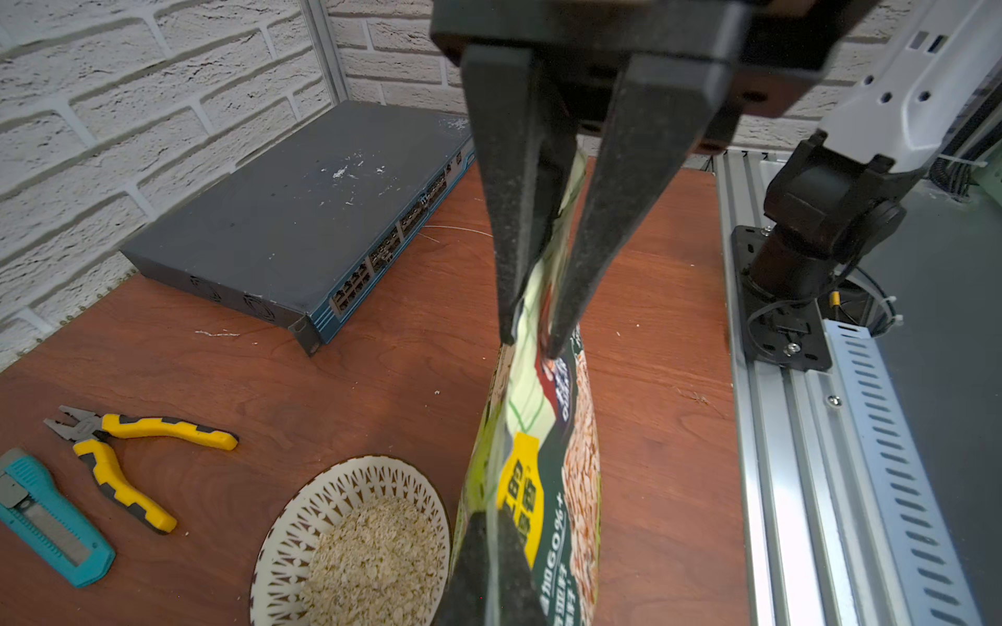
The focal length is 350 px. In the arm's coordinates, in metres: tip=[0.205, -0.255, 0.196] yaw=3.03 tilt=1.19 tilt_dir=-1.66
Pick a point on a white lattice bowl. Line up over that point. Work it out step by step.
White lattice bowl: at (363, 479)
Going straight down, the gripper lands at: (493, 521)
Offset right in the image ≈ -0.103 m
Offset up in the image ≈ 0.063 m
Image right, in the arm's axes = (cos(yaw), sin(yaw)) = (cos(3.03), sin(3.03)) = (-0.994, 0.111)
Image up, in the arm's axes = (-sin(yaw), cos(yaw)) = (-0.111, -0.994)
Move = offset right × image right + offset up × image up = -0.103 × (-0.994, 0.111) + 0.063 × (-0.111, -0.994) = (0.095, -0.074) m
Target = tip + move = (0.205, -0.255) + (0.095, -0.074) = (0.300, -0.329) m
Distance to move = √(0.095² + (-0.074)²) = 0.120 m
Already lined up (within 0.02 m)? 0.120 ≥ 0.02, so no
